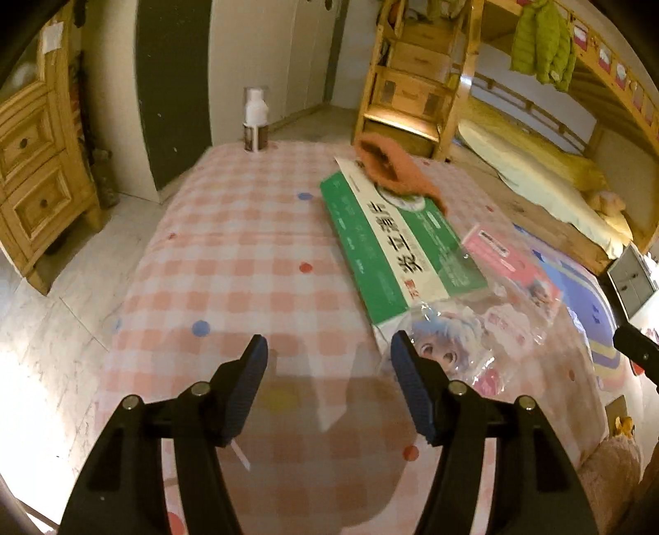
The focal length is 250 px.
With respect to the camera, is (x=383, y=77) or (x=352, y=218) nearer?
(x=352, y=218)

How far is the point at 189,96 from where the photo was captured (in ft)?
2.35

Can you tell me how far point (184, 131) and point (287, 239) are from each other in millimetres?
1016

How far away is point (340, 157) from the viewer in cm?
32.3

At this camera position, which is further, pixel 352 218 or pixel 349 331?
pixel 352 218

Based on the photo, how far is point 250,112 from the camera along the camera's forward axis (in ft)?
0.86

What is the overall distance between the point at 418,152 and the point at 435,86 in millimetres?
471

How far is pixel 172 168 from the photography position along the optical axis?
2.786ft

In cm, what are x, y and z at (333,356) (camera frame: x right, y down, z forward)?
(0.3, 4.5, 14.2)

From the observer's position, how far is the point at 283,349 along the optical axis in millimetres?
141

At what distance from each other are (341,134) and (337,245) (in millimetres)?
1693

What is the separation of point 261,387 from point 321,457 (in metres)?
0.05

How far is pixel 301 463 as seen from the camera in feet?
0.33

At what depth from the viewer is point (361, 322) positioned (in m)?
0.16

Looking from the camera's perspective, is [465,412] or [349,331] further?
[349,331]

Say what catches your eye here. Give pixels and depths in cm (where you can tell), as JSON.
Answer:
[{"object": "clear cartoon-printed wrapper", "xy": [474, 342]}, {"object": "white-capped bottle", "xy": [256, 122], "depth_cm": 27.2}]

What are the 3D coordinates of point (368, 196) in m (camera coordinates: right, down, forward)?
(0.032, -0.065, 0.191)

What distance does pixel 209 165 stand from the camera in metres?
0.28
